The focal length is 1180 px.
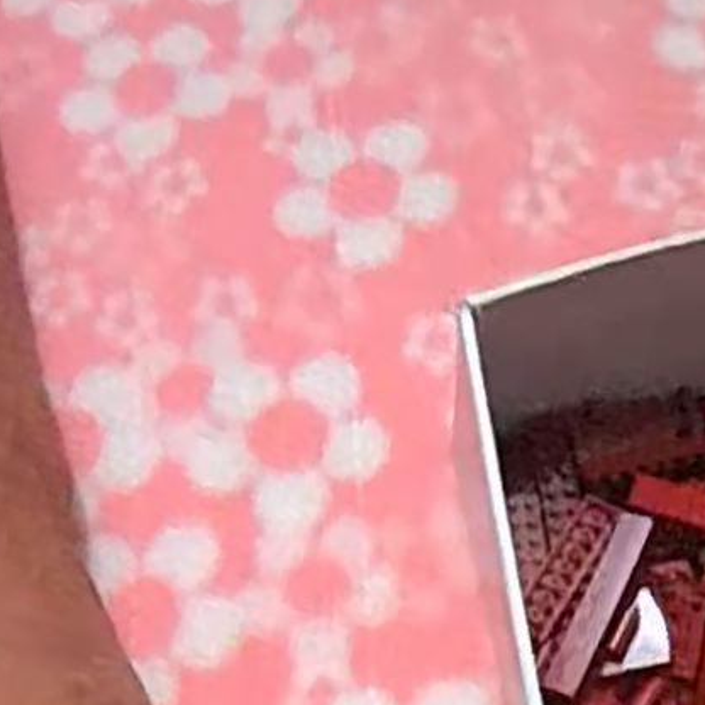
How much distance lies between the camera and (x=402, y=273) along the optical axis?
0.292 meters

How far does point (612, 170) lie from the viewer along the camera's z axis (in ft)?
0.999

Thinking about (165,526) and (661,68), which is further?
(661,68)

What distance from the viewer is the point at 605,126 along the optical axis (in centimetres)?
31.4

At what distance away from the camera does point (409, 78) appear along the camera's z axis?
12.68 inches

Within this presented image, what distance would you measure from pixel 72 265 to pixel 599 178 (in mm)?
133

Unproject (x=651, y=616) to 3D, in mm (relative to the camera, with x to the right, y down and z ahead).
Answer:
(59, 52, 232)

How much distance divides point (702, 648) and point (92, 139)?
194 mm

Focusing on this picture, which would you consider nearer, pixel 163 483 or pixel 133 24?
pixel 163 483

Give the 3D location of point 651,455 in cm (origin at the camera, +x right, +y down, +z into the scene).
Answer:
(6.2, 2.2, 25.0)

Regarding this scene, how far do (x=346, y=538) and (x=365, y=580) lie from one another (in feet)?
0.035

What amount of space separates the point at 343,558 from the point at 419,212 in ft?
0.303

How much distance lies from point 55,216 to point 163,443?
0.071m

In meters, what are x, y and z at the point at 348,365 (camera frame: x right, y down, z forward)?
(-0.001, 0.003, 0.279)

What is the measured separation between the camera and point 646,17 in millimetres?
334

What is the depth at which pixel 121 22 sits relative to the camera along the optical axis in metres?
0.332

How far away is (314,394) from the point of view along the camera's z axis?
0.274 m

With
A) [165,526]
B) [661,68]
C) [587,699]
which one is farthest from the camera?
[661,68]

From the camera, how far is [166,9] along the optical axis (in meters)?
0.334

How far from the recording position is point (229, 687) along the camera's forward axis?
23.8cm

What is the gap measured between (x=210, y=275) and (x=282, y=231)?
2.2 centimetres

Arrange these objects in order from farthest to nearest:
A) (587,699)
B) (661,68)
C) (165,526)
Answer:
(661,68)
(165,526)
(587,699)
